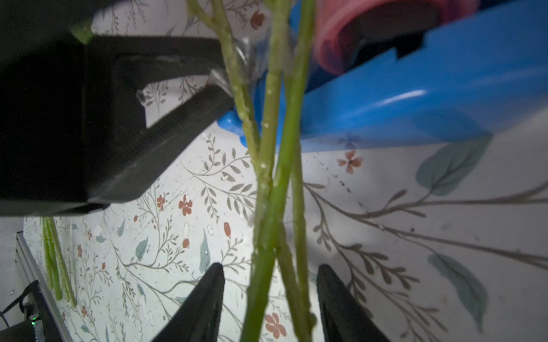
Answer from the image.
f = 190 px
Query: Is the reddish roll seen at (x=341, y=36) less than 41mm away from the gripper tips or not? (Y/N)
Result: N
